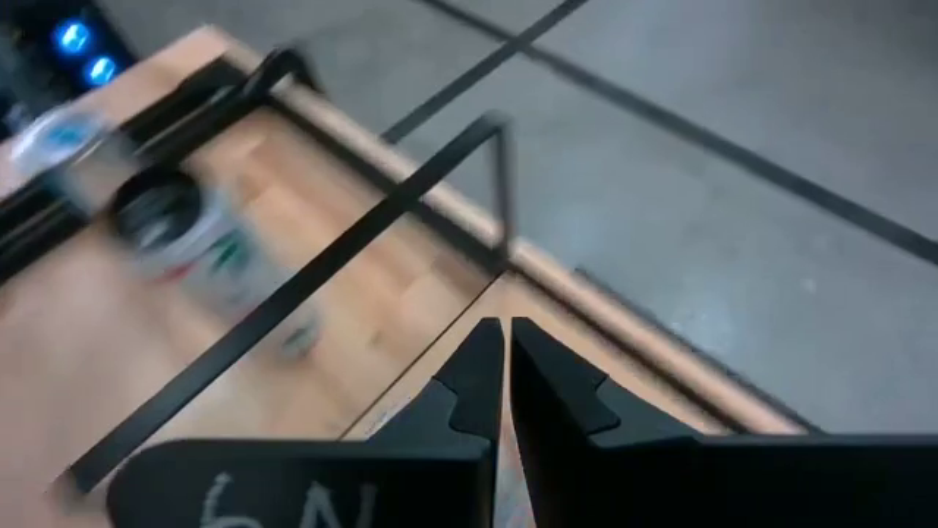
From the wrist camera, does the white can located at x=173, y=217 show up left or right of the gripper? left
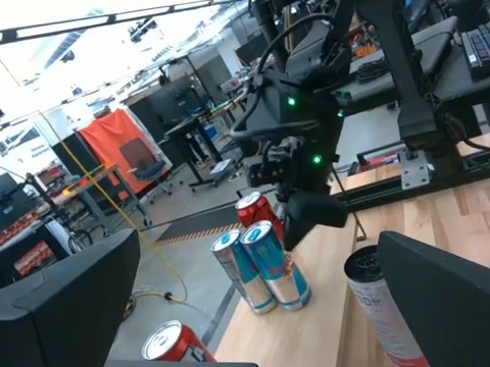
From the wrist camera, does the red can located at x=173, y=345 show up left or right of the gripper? left
